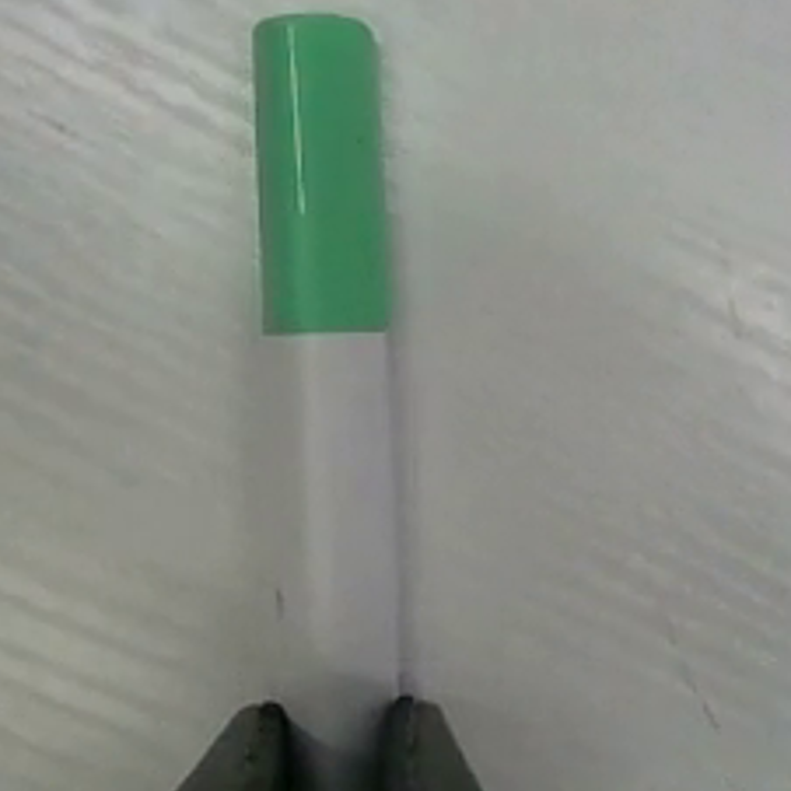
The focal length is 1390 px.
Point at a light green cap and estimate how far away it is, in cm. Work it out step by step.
Pixel: (316, 166)
Endpoints: (316, 14), (328, 329)
Apparent span = √((328 − 316)² + (329 − 14)²) = 315 px
Actual span ≈ 3.0 cm
Depth = focal length × actual span / apparent span = 1390 × 3.0 / 315 = 13.2 cm
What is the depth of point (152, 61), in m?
0.139
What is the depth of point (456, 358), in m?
0.145
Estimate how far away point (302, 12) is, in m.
0.138
